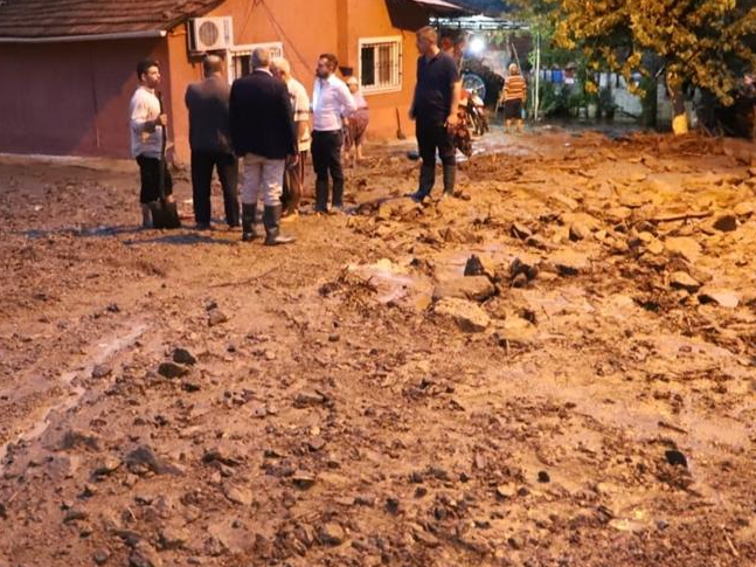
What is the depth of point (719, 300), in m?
7.570
